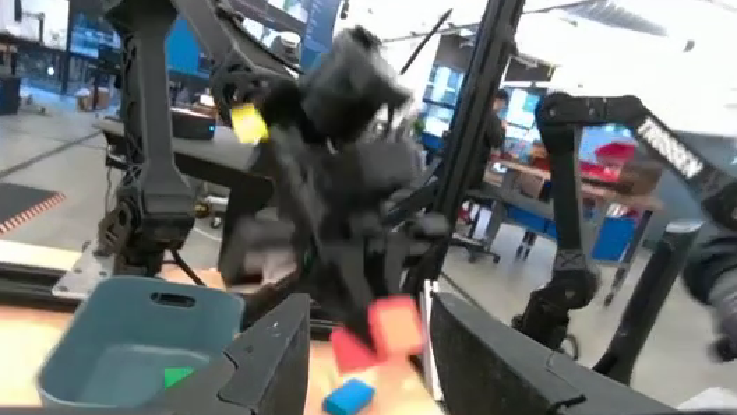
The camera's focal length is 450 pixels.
From the tips of the fingers, how far forward along the approach axis is the block at 351,397? Round it.
Answer:
Around 12 in.
